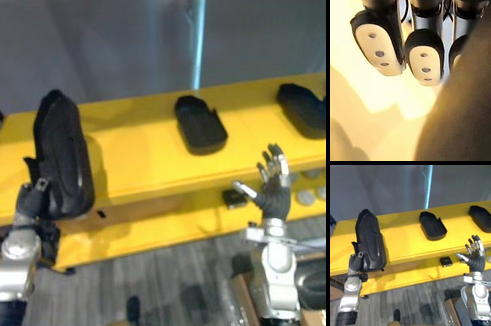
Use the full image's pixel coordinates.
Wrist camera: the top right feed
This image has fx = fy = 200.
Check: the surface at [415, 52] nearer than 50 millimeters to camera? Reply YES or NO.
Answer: NO
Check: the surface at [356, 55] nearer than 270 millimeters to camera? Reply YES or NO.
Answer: YES
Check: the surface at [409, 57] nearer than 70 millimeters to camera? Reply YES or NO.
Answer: NO
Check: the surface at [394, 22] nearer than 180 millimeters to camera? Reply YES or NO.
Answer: YES
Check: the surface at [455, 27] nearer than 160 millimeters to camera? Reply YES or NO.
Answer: YES
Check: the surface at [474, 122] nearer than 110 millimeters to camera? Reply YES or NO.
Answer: YES
